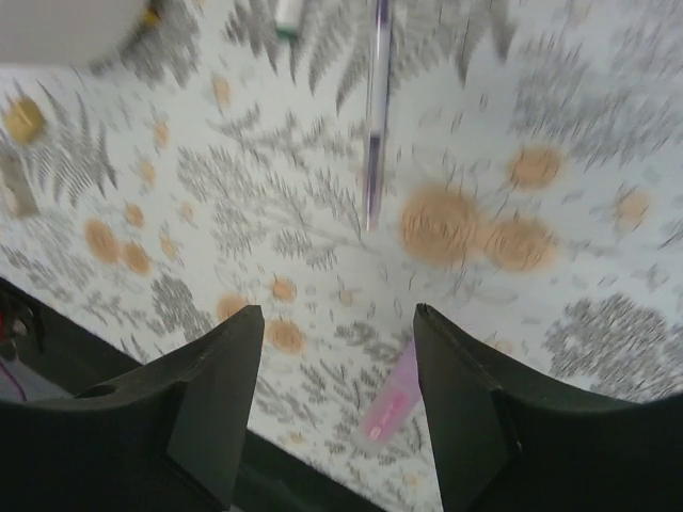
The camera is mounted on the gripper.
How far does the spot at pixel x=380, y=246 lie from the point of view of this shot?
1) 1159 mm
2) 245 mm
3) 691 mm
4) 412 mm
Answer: 2
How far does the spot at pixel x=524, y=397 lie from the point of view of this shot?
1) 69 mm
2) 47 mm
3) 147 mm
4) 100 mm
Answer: 1
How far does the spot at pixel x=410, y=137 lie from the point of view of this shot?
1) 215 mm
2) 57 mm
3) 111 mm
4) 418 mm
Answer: 1
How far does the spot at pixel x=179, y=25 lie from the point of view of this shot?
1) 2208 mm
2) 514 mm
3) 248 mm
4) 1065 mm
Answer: 3
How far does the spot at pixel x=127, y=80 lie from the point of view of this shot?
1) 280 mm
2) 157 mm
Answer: 1
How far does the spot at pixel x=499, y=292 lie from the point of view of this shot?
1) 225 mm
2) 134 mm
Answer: 1
